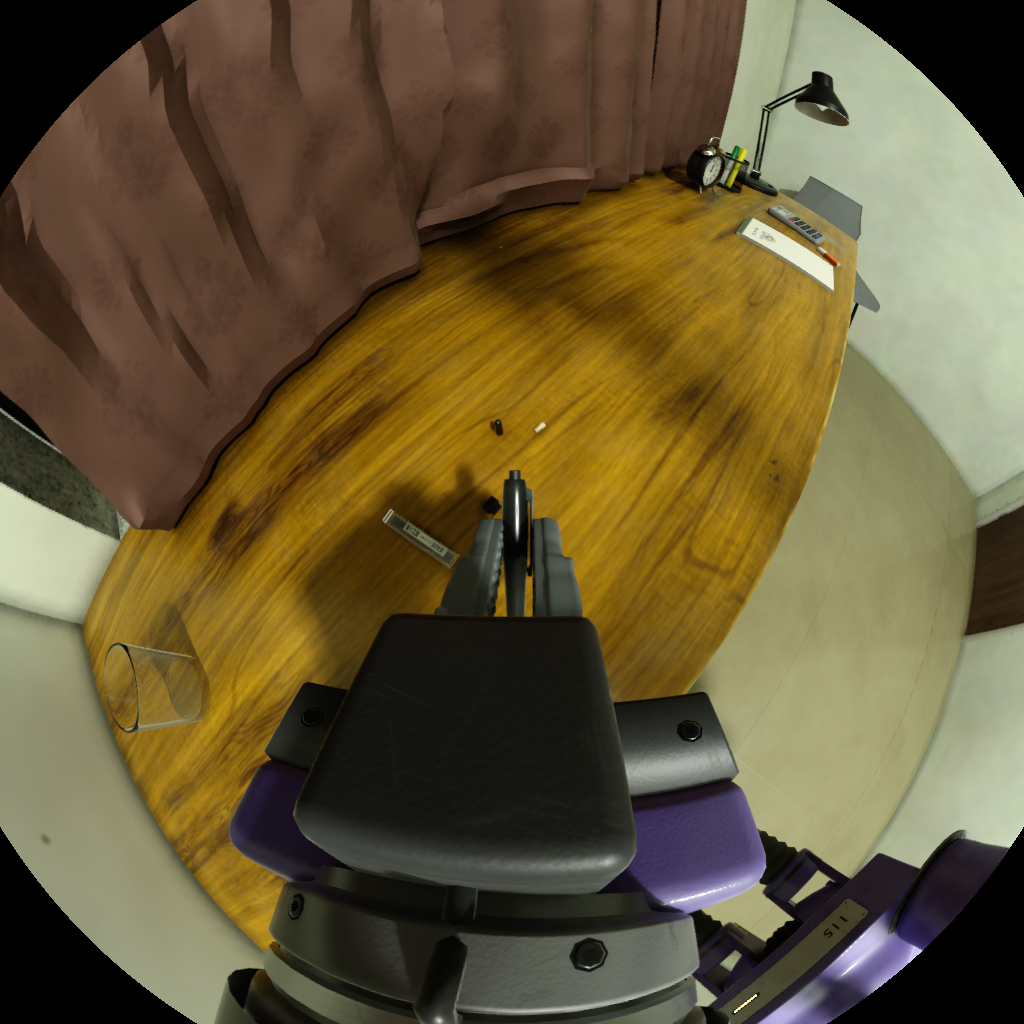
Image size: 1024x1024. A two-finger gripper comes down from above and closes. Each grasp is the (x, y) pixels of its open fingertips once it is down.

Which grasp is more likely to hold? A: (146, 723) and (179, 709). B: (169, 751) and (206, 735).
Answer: A

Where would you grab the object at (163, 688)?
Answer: [[152, 638], [168, 736]]

